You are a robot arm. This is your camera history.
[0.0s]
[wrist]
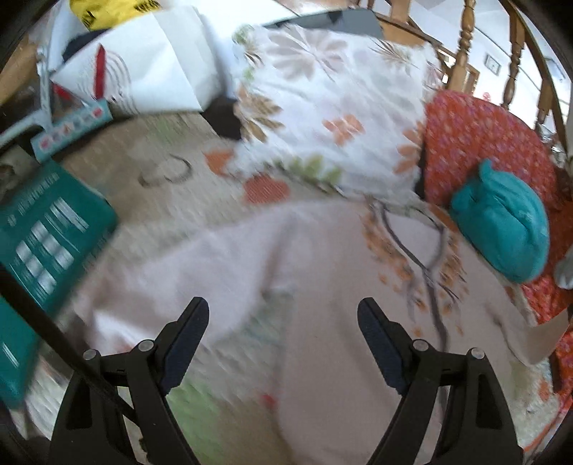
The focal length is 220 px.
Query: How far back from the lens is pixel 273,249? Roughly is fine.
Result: It's roughly 29 centimeters from the lens.
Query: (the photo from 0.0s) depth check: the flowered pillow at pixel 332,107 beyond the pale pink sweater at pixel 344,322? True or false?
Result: true
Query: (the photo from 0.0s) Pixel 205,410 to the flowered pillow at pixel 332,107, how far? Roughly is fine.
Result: I get 48 centimeters.
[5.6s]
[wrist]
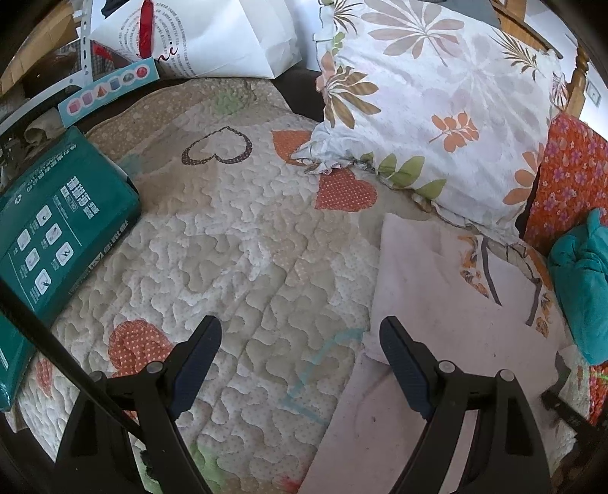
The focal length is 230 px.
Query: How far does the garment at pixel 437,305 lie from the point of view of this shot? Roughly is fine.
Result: It's 21 centimeters away.
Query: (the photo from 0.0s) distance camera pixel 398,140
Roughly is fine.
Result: About 35 centimeters from the camera.
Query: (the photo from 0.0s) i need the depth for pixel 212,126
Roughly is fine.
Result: It's roughly 51 centimeters from the lens.
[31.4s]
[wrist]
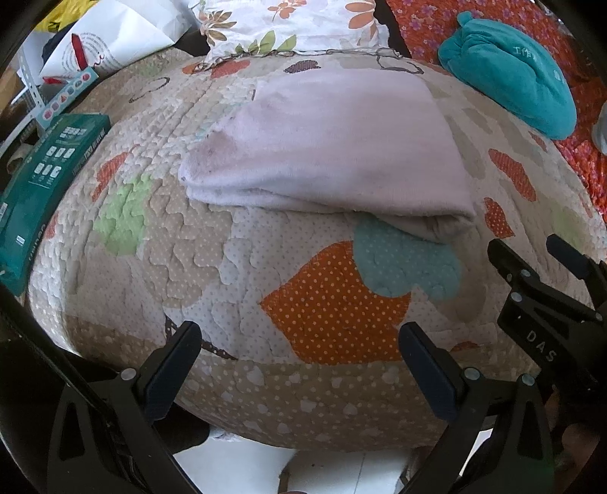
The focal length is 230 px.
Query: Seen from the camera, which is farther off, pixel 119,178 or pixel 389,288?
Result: It's pixel 119,178.
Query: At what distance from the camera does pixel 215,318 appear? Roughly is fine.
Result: 14 centimeters, roughly.
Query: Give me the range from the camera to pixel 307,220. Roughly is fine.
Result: Roughly 16 centimeters.
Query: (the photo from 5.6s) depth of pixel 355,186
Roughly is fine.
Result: Depth: 30 centimeters.
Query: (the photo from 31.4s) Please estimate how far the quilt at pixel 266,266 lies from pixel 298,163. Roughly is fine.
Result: Close to 7 centimeters.
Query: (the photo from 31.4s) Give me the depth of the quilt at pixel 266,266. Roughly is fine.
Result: 15 centimeters or so.
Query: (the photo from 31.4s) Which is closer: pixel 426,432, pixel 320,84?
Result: Closer: pixel 426,432
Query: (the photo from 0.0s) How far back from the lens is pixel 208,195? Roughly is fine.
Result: Looks like 34 centimeters.
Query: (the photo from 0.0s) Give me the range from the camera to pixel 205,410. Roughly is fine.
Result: Close to 14 centimeters.
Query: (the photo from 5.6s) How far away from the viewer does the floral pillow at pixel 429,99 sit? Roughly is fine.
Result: Estimated at 24 centimeters.
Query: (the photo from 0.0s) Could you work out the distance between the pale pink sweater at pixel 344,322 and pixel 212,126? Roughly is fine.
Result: Straight line: 55 centimeters.
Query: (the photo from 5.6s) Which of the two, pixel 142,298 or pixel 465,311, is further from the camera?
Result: That would be pixel 465,311.
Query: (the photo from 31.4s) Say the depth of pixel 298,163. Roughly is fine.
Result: Close to 14 centimeters.
